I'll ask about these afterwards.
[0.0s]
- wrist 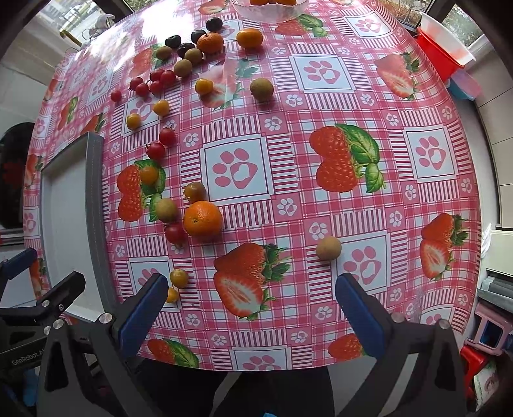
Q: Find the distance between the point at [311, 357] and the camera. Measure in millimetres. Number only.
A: 187
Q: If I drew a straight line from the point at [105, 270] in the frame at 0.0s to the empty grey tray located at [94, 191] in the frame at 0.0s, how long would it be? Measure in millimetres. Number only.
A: 112
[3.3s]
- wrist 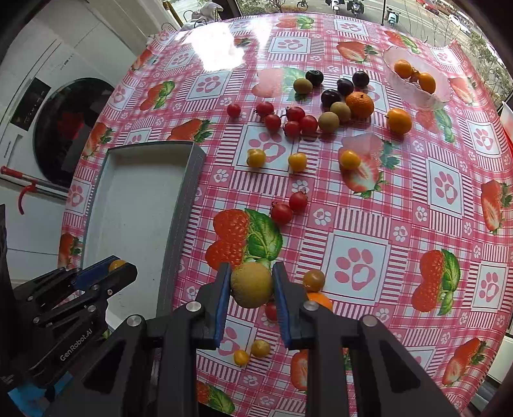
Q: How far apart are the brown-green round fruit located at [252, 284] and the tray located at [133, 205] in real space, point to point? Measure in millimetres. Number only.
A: 255
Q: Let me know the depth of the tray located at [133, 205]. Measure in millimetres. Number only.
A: 269
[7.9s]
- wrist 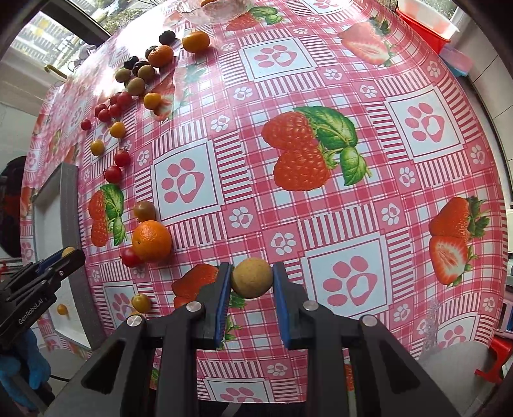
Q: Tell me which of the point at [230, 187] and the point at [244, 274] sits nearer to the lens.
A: point at [244, 274]
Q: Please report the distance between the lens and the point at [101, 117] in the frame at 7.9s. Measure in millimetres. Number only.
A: 205
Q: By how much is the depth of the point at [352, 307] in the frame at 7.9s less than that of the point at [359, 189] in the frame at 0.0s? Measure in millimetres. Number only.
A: 56
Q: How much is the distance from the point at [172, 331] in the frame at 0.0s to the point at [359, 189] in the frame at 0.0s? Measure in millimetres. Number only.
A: 288
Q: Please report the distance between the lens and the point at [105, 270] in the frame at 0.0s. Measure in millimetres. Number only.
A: 208
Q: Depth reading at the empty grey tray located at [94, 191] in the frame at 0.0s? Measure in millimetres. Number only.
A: 209
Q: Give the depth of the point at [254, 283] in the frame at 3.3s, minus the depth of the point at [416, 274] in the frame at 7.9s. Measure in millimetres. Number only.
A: -23
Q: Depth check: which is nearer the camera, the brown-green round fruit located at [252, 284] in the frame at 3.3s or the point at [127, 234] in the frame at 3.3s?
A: brown-green round fruit located at [252, 284] in the frame at 3.3s
